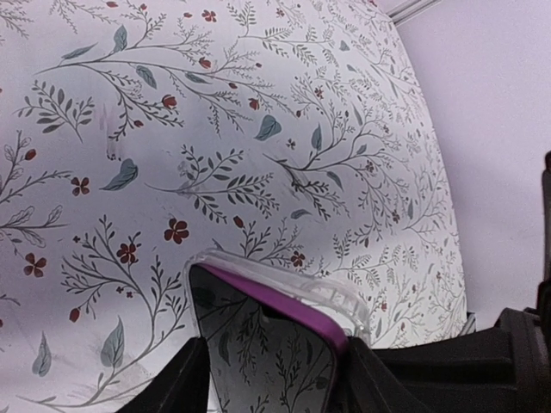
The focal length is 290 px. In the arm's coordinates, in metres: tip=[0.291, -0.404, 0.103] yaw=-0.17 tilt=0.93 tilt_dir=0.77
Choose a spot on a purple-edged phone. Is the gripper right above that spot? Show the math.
Purple-edged phone: at (276, 348)
Spot straight below the gripper: (274, 351)
Gap right in the picture ~ -0.005 m
Gap up in the picture ~ 0.003 m
Picture right, in the arm's axes = (cos(yaw), sin(yaw)) = (cos(-0.17), sin(-0.17)) = (0.986, -0.169)
Picture up, in the arm's axes = (-sin(yaw), cos(yaw)) = (0.169, 0.986)
Move = gap right * picture right + gap up * picture up = -0.005 * (0.986, -0.169) + 0.003 * (0.169, 0.986) = (-0.004, 0.004) m
Target = tip + move = (0.291, -0.404) + (-0.004, 0.004) = (0.287, -0.400) m
Length of the move = sqrt((-0.004)**2 + 0.004**2) = 0.006 m
Lined up (within 0.02 m)? 0.006 < 0.02, so yes
